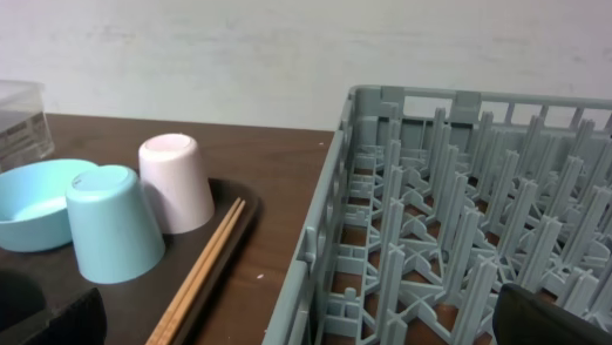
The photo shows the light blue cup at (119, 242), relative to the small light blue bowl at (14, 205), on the right.
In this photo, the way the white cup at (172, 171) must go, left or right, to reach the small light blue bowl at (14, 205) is left.
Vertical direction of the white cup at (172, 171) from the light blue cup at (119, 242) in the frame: up
